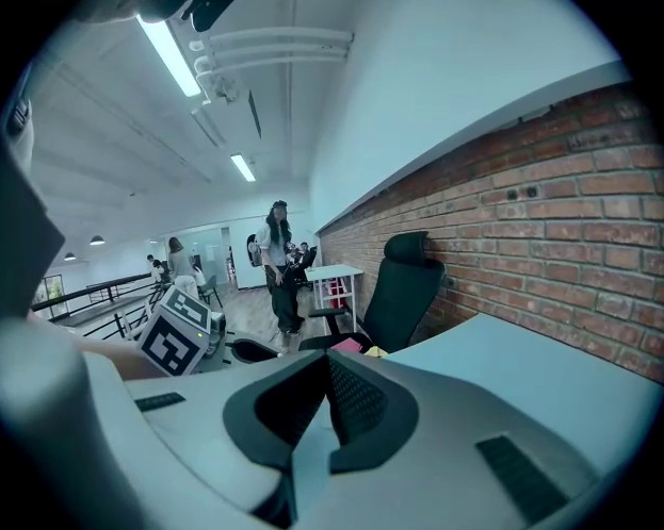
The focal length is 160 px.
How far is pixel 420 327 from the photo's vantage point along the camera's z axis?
33.50 inches

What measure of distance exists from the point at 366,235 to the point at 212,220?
13.982ft

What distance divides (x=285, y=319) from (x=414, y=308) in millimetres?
1595

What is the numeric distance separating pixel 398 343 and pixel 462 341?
345mm

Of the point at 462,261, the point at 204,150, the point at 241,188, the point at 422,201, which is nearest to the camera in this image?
the point at 462,261

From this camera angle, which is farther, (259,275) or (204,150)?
(259,275)

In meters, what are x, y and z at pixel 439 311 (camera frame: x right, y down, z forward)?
(0.542, 0.232, 0.705)

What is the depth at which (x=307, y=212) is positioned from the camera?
4011mm

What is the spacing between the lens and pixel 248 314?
2518 millimetres

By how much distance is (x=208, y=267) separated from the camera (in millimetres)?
4856

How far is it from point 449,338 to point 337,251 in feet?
7.00

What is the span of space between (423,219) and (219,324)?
905mm

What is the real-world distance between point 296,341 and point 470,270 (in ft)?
5.68

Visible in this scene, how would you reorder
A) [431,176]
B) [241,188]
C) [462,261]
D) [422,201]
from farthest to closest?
1. [241,188]
2. [422,201]
3. [431,176]
4. [462,261]

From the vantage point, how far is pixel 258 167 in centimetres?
318.1

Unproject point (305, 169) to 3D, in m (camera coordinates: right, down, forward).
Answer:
(-0.634, -2.292, 3.504)

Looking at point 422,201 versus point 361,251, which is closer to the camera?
point 422,201

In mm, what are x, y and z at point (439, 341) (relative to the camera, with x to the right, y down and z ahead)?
(329, 232, 410)

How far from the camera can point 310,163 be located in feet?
10.12

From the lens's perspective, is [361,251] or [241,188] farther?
[241,188]

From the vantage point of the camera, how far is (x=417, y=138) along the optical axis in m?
0.52

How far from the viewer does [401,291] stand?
784 mm

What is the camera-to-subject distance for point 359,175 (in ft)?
3.60
